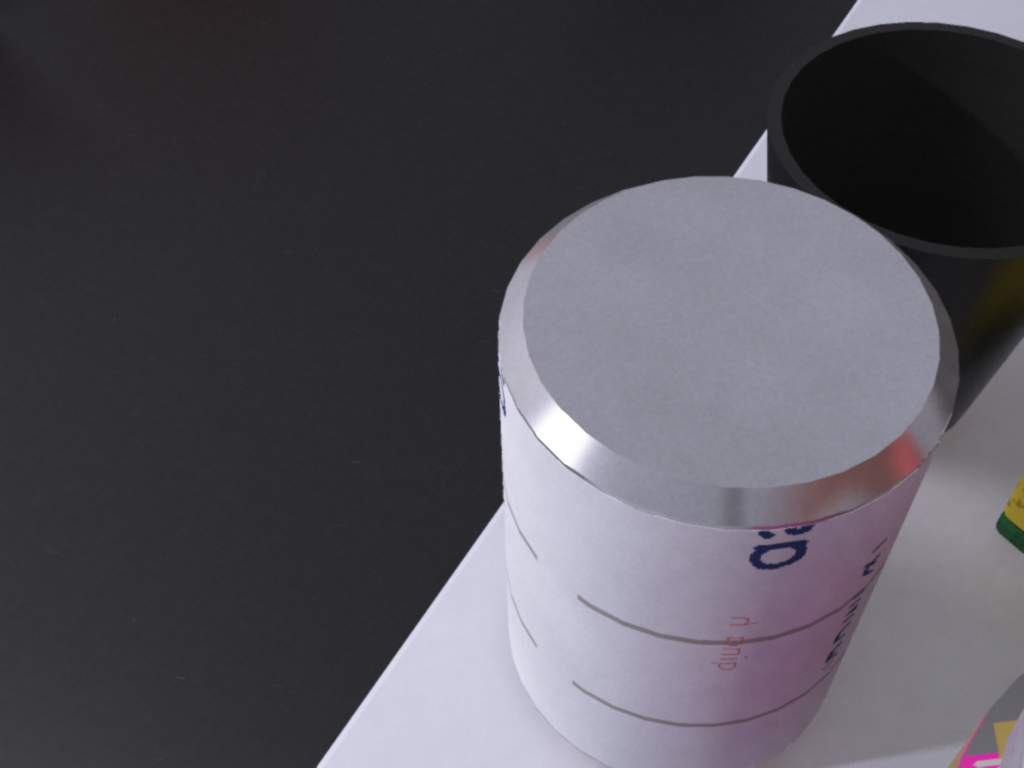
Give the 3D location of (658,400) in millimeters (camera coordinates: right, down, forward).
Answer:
(22, 2, 184)

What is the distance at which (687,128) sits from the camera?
1552 mm

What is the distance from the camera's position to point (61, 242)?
1.442 metres

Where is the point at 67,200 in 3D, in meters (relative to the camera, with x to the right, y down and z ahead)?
(-0.545, -0.225, 1.487)

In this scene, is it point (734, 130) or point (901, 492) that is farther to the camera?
point (734, 130)

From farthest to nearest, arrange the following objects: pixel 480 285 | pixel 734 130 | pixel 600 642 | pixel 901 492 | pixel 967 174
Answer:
pixel 734 130 > pixel 480 285 > pixel 967 174 > pixel 600 642 > pixel 901 492

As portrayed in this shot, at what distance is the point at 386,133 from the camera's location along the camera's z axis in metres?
1.555

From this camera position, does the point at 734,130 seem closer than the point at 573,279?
No

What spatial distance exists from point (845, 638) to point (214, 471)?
107.1 centimetres

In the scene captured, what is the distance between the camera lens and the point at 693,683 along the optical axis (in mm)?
216

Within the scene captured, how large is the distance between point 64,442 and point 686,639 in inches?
45.90

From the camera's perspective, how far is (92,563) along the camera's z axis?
116.9 cm

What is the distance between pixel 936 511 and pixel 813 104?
104mm

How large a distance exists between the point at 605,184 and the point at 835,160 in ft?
3.926

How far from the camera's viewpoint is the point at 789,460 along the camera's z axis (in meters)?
0.177

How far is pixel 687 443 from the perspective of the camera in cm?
17.9

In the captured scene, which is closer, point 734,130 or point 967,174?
point 967,174

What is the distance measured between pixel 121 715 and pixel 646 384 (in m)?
1.004

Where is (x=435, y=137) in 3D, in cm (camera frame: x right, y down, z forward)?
(-9.8, -31.5, 154.9)

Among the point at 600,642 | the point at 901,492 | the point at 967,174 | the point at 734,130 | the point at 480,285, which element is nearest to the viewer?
the point at 901,492

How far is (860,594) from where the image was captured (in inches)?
8.28

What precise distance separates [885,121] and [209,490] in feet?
3.324

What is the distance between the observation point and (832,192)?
315 millimetres
